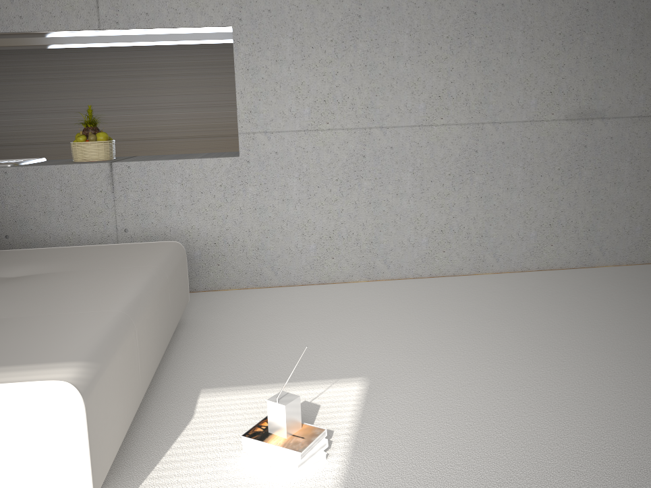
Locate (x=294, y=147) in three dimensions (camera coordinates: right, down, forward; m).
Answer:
(-0.23, -0.72, 4.44)

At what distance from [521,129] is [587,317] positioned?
1.58 m

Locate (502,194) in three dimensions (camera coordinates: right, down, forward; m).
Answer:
(1.39, -0.39, 4.65)

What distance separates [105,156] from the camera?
182 inches

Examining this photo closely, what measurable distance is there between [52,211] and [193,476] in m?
2.85

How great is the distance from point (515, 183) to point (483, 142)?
1.37 ft

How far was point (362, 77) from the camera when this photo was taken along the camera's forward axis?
14.3ft

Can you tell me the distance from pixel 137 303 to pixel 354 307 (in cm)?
175

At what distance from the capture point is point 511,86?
14.7 feet

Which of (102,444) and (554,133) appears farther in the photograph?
(554,133)

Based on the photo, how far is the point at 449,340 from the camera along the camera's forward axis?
3.42 metres

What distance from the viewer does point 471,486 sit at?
2.10 meters

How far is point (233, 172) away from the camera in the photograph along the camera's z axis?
443cm

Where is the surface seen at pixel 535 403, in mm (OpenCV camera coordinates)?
(910, 688, 2659)

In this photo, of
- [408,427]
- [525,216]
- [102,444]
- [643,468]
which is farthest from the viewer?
[525,216]

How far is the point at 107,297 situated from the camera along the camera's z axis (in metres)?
2.65

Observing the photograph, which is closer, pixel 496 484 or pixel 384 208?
pixel 496 484

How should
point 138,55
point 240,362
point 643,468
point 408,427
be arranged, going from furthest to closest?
point 138,55 > point 240,362 > point 408,427 > point 643,468

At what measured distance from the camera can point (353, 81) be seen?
4.37 meters

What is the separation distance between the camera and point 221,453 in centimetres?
237

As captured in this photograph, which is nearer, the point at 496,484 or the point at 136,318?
the point at 496,484

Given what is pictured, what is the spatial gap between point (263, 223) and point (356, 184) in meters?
0.77

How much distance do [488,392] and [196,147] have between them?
647cm
